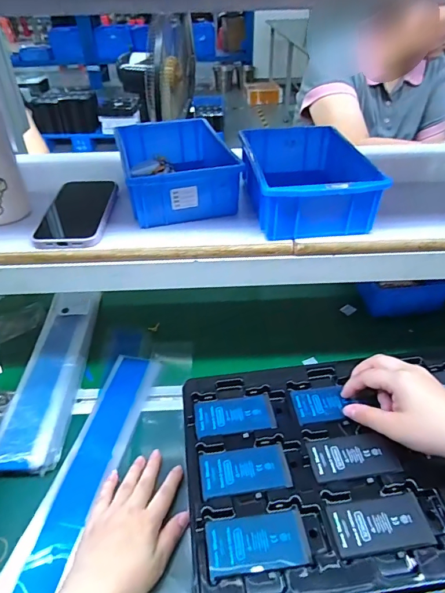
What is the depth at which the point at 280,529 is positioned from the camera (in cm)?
35.1

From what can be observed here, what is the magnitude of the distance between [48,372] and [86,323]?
0.331 ft

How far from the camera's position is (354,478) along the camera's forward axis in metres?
0.385

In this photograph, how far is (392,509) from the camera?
362mm

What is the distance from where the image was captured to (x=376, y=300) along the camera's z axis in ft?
2.201

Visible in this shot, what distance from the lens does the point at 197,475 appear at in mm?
387

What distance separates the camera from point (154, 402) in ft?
1.846

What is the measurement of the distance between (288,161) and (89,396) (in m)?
0.433

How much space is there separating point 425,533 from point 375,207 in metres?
0.308

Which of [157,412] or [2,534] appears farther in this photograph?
[157,412]

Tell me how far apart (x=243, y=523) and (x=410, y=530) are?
14.3 cm

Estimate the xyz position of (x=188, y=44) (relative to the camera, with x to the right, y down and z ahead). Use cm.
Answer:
(-10.5, -78.1, 125.6)

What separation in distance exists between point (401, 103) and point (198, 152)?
698 mm

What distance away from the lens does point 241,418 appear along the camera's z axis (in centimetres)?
43.3

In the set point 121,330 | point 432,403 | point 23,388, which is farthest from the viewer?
point 121,330

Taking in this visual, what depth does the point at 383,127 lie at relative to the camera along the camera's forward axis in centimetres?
103.4

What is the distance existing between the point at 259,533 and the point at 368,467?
123mm

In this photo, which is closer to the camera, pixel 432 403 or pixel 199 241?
pixel 432 403

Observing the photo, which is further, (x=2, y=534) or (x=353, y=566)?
(x=2, y=534)

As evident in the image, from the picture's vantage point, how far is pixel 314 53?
42.77 inches

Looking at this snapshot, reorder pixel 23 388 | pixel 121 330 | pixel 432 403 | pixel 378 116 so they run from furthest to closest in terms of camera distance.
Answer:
pixel 378 116
pixel 121 330
pixel 23 388
pixel 432 403

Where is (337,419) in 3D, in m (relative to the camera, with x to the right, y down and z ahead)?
(0.123, 0.132, 0.434)

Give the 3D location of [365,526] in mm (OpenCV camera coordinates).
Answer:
(125, 200, 351)
